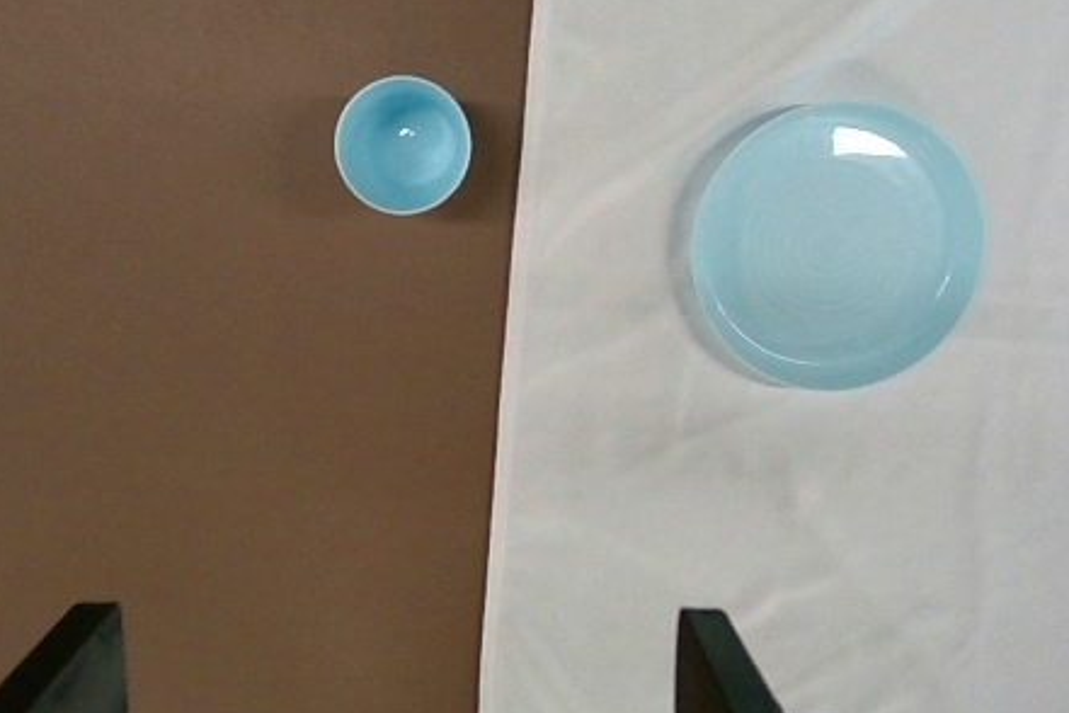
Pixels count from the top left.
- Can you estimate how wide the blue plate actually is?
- ~0.195 metres
